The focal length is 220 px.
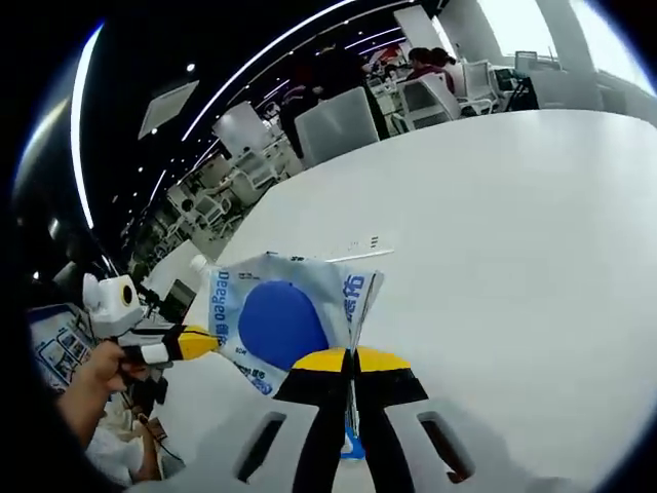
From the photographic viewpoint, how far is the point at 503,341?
0.614 ft

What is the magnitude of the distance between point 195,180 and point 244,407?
20.328 ft

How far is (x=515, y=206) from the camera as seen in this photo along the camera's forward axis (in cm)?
29.4

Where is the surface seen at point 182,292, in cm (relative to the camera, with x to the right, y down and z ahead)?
(-152.4, 38.4, 155.0)

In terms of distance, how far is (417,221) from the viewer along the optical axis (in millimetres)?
393

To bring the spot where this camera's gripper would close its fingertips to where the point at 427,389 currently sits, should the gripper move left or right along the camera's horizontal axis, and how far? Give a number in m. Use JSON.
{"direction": "right", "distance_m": 0.080}

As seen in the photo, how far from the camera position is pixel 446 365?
207 mm

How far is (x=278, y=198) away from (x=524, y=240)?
88.6 centimetres

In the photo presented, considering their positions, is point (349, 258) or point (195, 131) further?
point (195, 131)

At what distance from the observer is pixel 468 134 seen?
21.33 inches

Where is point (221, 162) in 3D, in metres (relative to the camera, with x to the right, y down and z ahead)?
(-3.328, -2.324, 4.690)

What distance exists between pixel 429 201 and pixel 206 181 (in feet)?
19.86

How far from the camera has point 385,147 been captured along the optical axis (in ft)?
2.40

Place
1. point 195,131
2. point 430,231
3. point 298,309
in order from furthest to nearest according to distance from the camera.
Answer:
point 195,131 > point 430,231 > point 298,309

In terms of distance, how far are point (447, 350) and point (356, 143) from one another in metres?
0.92

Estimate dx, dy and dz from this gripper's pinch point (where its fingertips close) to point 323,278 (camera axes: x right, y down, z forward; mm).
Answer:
(-28, -35, 31)

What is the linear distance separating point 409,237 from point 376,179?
27.6 centimetres

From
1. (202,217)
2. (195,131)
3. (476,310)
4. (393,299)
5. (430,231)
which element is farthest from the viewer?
(195,131)

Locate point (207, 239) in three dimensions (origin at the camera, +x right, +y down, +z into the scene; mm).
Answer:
(-3081, -240, 4084)

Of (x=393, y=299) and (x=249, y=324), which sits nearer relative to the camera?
(x=249, y=324)

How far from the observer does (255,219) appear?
0.87 m

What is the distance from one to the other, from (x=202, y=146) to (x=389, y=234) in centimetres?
637.0

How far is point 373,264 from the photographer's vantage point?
37.3 cm

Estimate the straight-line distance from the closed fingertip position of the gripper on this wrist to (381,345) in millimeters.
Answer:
158

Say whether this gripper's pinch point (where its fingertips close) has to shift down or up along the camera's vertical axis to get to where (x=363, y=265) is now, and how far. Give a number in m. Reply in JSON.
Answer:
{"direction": "up", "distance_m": 0.029}

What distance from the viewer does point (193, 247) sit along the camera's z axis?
174.7 cm
